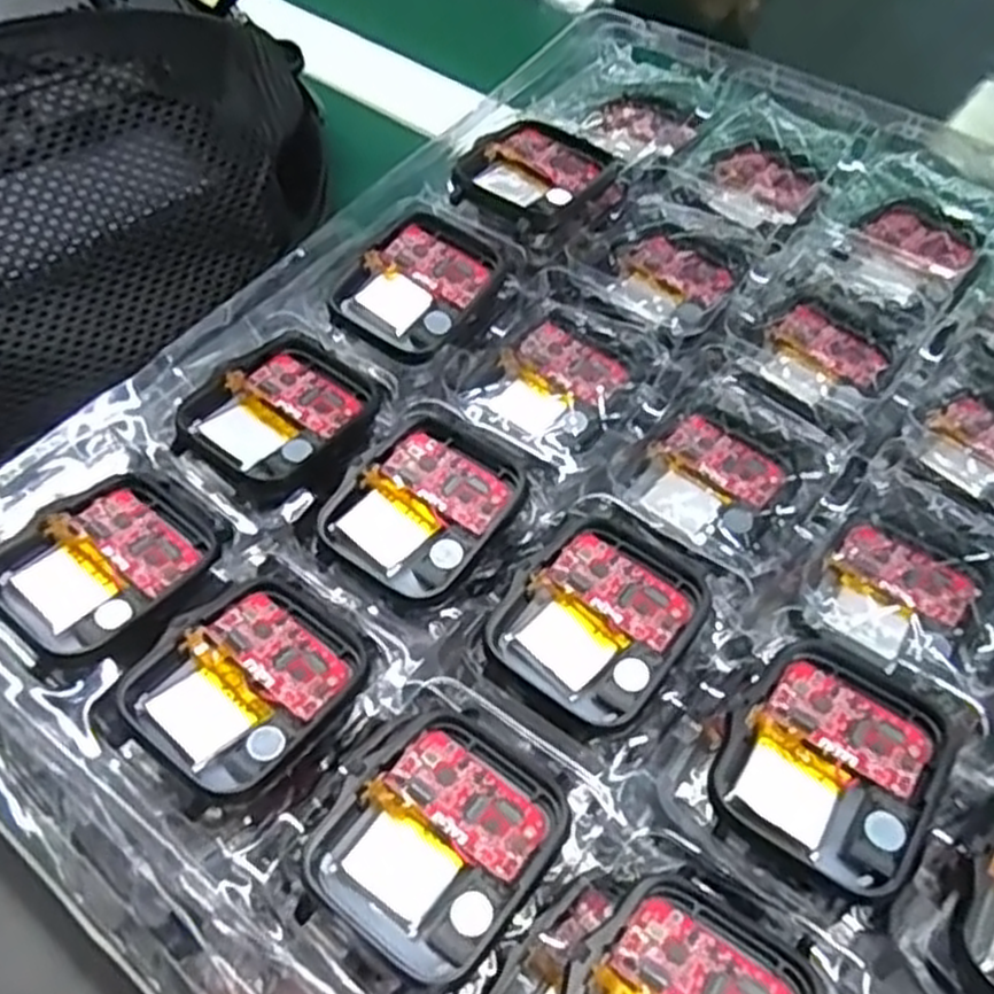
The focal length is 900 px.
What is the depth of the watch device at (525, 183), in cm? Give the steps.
Endpoints: (470, 148), (596, 196)
Physical size ≈ 4.1 cm
Size in pixels = √((596 − 470)² + (196 − 148)²) = 135 px
Depth = focal length × physical size ÷ size in pixels = 900 × 4.1 ÷ 135 = 27.3 cm
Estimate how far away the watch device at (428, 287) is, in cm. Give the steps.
Endpoints: (463, 231), (380, 347)
Physical size ≈ 4.0 cm
Size in pixels = √((463 − 380)² + (347 − 231)²) = 143 px
Depth = focal length × physical size ÷ size in pixels = 900 × 4.0 ÷ 143 = 25.2 cm
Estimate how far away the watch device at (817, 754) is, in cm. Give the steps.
Endpoints: (735, 704), (929, 824)
Physical size ≈ 4.4 cm
Size in pixels = √((929 − 735)² + (824 − 704)²) = 228 px
Depth = focal length × physical size ÷ size in pixels = 900 × 4.4 ÷ 228 = 17.4 cm
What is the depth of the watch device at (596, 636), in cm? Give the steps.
Endpoints: (661, 547), (548, 701)
Physical size ≈ 4.1 cm
Size in pixels = √((661 − 548)² + (701 − 547)²) = 191 px
Depth = focal length × physical size ÷ size in pixels = 900 × 4.1 ÷ 191 = 19.3 cm
